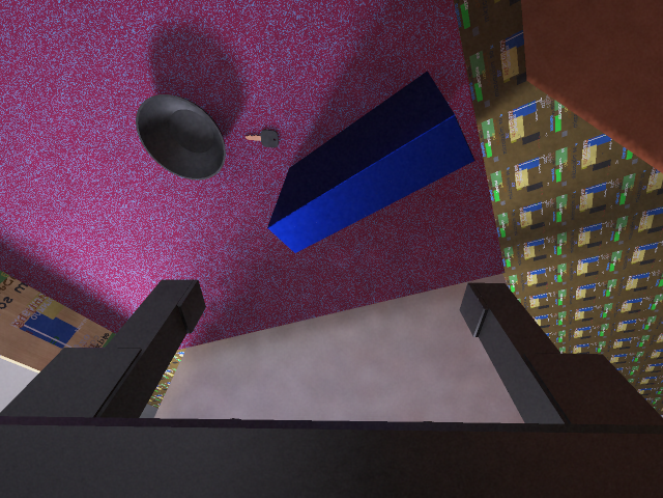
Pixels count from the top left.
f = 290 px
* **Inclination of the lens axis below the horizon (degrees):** 46
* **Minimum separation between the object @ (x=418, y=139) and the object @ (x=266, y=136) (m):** 0.04
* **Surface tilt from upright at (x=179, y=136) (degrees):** 88
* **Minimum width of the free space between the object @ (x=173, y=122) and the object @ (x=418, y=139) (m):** 0.09
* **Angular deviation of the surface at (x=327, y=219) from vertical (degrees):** 90
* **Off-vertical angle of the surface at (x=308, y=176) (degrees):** 0
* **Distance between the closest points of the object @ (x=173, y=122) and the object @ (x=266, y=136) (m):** 0.03
